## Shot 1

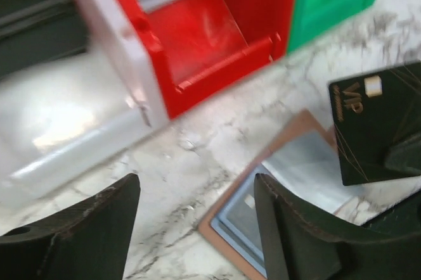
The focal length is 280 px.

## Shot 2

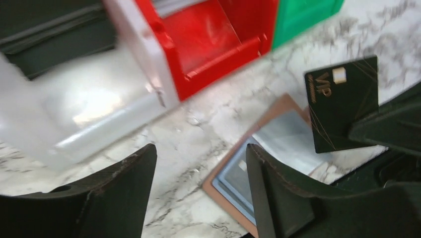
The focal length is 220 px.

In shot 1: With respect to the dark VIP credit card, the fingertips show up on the left side of the frame.
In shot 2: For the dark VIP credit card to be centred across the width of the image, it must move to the left.
